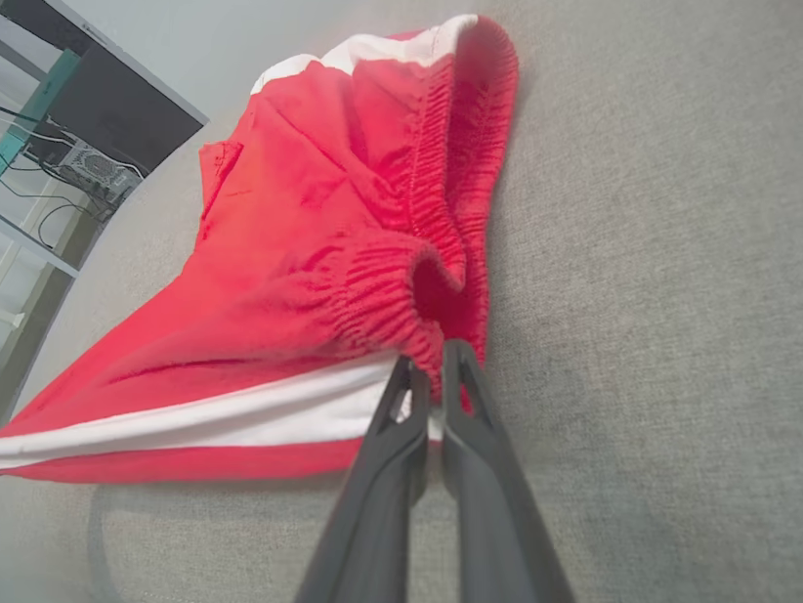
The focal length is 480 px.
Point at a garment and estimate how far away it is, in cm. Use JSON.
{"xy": [227, 389], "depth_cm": 18.2}
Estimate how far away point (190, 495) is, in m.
0.254
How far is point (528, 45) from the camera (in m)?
0.218
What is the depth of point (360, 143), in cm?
22.5
